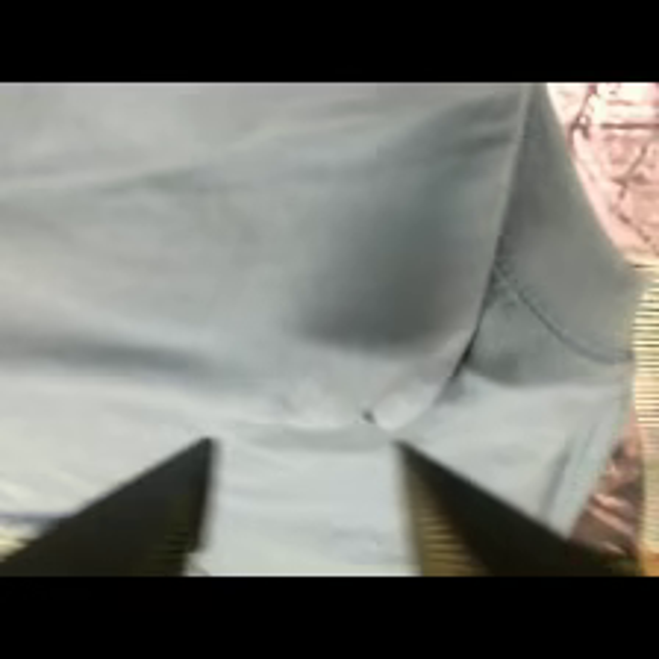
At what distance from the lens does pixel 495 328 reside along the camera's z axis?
0.20m

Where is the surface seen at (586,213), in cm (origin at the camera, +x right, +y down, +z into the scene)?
(7.4, -3.8, 16.7)

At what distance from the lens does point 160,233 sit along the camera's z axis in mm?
209

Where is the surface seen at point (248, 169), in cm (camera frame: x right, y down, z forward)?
(-1.0, -5.3, 18.2)

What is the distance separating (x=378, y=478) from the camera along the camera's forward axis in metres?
0.29

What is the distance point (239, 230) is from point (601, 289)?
0.10 metres

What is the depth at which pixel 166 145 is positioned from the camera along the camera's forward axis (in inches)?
7.18

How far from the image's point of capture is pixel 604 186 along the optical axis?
162mm

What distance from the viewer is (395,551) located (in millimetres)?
343

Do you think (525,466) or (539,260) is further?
(525,466)

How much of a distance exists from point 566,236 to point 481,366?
0.188 feet

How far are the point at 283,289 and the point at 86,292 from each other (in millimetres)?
76

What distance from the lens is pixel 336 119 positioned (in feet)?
0.54

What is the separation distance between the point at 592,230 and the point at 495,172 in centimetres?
3.0

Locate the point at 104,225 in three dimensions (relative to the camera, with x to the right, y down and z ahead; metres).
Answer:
(-0.057, -0.045, 0.212)

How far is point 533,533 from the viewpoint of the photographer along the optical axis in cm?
8.5

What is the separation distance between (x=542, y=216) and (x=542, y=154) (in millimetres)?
18

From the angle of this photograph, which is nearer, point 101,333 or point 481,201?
point 481,201

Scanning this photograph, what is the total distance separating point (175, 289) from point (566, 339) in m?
0.12

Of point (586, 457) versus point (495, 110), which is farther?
point (586, 457)

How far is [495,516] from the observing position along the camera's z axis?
0.09 metres
